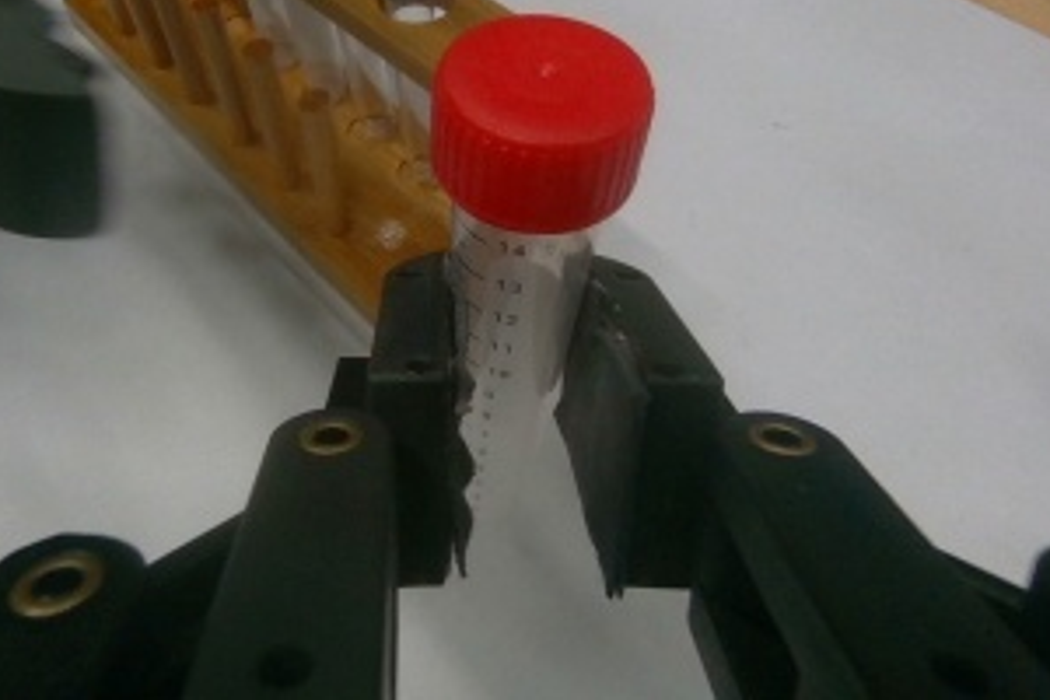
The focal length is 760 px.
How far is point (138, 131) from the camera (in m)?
0.313
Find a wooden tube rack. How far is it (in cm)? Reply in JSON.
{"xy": [330, 176], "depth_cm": 23.7}
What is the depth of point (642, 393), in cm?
7.3
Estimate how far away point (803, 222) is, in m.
0.283
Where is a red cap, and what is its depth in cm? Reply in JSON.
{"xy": [544, 89], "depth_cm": 5.6}
